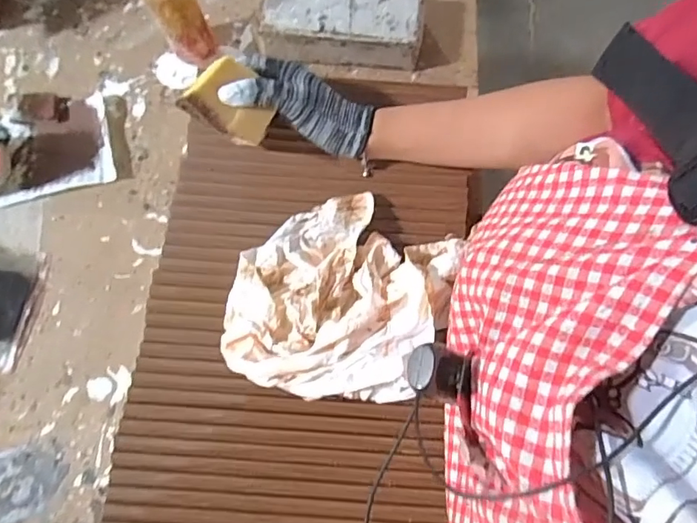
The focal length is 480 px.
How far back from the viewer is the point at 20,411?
1.870 feet

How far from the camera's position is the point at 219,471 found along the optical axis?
437 millimetres

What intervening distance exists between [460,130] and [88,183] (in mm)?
467

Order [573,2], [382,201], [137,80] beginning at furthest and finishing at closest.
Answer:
[573,2] > [137,80] > [382,201]

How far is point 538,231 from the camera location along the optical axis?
23.6 centimetres

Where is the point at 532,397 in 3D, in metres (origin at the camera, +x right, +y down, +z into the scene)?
(0.078, 0.057, 0.203)

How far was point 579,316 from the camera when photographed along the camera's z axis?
0.193 m

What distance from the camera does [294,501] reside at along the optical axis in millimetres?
426

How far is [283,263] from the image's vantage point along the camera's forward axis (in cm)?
45.7

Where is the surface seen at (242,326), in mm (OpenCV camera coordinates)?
(-88, 53, 419)

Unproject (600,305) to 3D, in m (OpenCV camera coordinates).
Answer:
(0.101, 0.017, 0.187)

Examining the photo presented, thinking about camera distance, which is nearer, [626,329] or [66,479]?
[626,329]

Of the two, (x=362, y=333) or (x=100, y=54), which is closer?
(x=362, y=333)

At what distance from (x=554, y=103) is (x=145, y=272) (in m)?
0.489

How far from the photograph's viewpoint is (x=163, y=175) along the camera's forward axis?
0.629m

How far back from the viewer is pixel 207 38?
24.76 inches

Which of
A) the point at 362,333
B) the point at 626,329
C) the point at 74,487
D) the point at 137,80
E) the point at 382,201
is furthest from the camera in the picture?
the point at 137,80

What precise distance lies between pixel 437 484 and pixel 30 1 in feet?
2.653

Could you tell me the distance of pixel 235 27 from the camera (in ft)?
2.221

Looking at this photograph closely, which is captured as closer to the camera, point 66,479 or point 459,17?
point 66,479

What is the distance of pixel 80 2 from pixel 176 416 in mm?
599

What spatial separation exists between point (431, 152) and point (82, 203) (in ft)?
1.445

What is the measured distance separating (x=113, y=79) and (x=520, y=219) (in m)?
0.618
